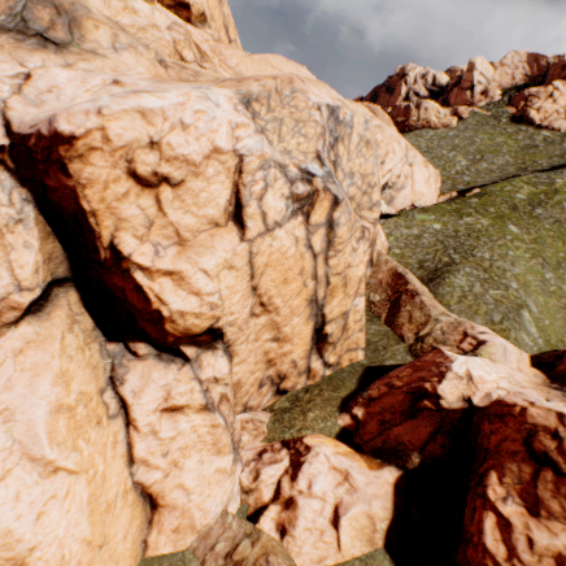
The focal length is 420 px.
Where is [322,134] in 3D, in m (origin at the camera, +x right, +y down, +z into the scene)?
(1.80, -6.81, 19.67)

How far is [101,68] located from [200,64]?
902 centimetres

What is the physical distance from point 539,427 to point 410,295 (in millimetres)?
14440

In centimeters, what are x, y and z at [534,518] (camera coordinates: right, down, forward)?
(873, 822, 1423)

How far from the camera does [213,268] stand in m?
15.8

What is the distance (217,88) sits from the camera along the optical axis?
62.1 feet

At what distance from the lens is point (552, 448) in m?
15.1

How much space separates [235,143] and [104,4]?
15.5 metres

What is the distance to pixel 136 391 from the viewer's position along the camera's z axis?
15823mm

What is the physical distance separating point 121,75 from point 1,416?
15.6m

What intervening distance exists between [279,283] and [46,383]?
32.3ft

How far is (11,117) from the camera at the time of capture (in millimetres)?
14790

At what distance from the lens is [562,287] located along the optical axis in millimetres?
35531

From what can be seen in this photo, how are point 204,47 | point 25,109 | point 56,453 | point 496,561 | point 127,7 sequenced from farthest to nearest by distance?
point 204,47 > point 127,7 > point 25,109 > point 496,561 > point 56,453

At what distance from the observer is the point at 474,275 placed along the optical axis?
108 ft

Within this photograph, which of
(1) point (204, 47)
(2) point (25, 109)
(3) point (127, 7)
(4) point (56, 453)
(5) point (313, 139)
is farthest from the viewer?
(1) point (204, 47)

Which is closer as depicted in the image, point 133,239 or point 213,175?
point 133,239

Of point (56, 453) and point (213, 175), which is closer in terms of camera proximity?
point (56, 453)

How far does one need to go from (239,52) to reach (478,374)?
30449mm

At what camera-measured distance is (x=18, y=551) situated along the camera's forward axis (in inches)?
438

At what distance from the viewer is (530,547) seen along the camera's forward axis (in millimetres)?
13487

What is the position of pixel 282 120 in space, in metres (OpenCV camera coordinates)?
(-0.06, -7.21, 18.99)
